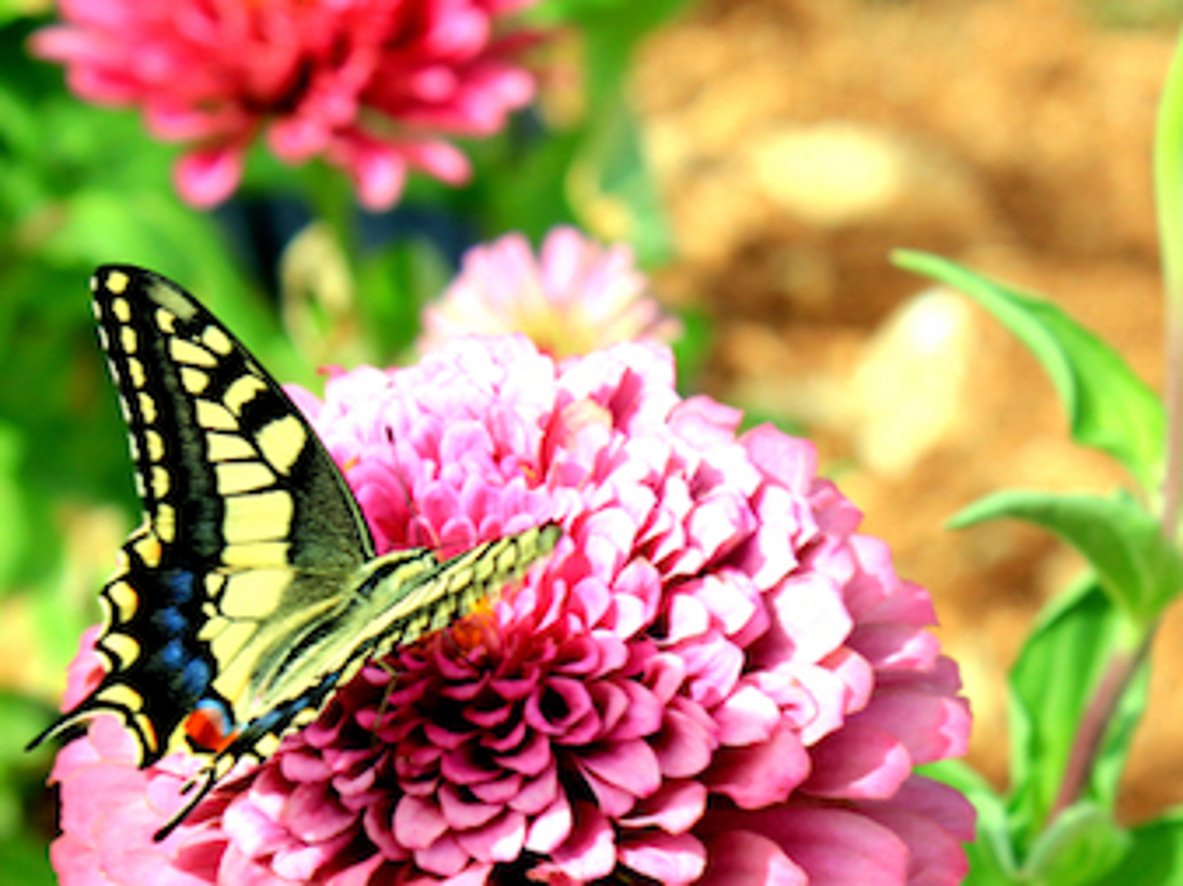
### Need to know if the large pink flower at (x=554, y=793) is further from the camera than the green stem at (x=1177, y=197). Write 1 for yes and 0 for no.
0

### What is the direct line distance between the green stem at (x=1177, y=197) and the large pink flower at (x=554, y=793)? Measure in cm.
10.6

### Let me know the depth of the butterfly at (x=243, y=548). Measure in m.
0.312

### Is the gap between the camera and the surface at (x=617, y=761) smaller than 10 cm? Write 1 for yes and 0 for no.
0

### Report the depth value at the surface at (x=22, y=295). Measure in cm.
49.5

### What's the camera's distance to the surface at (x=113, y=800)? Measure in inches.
12.0

